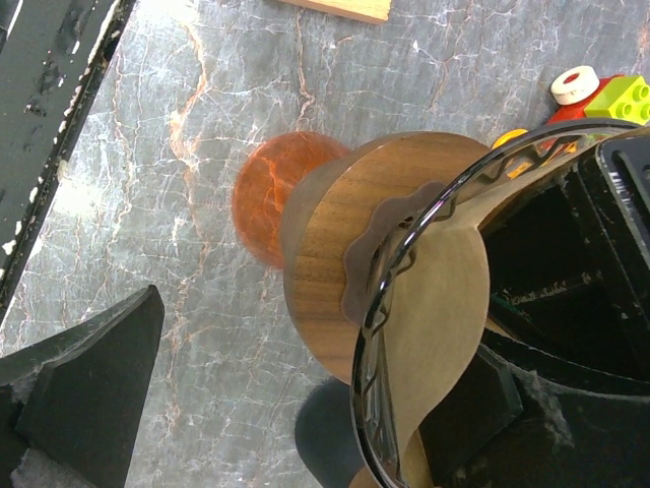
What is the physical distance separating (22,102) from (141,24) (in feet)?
0.247

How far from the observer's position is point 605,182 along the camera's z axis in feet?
0.290

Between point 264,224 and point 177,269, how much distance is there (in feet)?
0.206

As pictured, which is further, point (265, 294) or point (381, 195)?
point (265, 294)

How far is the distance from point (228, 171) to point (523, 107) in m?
0.224

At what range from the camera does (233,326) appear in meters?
0.296

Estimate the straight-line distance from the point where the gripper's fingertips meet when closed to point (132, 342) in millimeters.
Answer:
51

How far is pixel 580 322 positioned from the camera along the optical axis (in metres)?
0.113

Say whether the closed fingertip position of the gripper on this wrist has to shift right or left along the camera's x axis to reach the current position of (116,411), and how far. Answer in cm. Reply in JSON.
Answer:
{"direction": "left", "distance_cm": 3.4}

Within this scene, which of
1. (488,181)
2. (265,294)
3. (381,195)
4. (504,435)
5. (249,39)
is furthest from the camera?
(265,294)

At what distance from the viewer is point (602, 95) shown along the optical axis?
31.9 centimetres

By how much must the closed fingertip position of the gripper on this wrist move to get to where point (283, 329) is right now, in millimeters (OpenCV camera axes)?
(-13, 44, 163)

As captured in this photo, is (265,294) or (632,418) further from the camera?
(265,294)

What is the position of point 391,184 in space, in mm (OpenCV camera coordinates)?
(21, -19, 147)

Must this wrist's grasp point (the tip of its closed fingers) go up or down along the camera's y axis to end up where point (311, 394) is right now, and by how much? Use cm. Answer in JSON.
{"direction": "down", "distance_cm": 9.7}

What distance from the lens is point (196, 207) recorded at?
26.5 centimetres

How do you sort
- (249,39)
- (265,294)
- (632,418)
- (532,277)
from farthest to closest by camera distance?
(265,294) → (249,39) → (532,277) → (632,418)

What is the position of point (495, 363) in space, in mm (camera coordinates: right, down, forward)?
(32, 22, 85)

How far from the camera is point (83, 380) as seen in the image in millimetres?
85

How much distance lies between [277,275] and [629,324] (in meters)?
0.227

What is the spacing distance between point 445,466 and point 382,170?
0.282ft

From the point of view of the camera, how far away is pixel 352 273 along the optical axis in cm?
15.1

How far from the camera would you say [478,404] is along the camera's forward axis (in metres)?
0.088

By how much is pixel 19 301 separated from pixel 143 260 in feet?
0.243

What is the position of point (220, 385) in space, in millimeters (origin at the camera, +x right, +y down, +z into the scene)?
(-74, 100, 304)

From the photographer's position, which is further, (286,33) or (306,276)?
(286,33)

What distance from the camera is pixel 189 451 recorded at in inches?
12.14
